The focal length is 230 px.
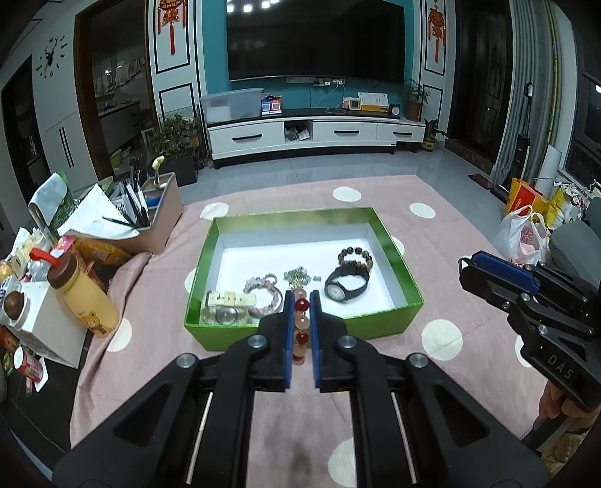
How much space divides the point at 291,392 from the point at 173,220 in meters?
0.432

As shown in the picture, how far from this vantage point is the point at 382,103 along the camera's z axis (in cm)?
193.3

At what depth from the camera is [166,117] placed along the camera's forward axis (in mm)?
1605

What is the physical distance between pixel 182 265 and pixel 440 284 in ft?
1.512

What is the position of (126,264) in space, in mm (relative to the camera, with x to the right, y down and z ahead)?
(-336, 51, 350)

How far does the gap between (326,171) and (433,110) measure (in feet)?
5.587

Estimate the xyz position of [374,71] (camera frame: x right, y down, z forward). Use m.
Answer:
(0.704, -1.580, 1.696)

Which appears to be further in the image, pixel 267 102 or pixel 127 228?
pixel 267 102

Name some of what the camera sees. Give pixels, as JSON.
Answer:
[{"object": "black wristwatch", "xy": [343, 285]}, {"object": "pink bead bracelet", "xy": [265, 292]}]

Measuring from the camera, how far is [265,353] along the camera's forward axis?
0.249ft

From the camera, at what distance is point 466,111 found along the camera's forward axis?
204.2cm

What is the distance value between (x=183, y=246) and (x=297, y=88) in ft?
6.298

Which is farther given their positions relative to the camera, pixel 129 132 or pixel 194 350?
pixel 129 132

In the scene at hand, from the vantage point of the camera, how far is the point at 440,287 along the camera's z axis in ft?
1.101

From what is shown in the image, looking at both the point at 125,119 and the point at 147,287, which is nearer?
the point at 147,287

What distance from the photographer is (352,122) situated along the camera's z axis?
69.33 inches

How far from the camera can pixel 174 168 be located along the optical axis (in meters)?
1.511

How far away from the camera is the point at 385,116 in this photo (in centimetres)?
180.8
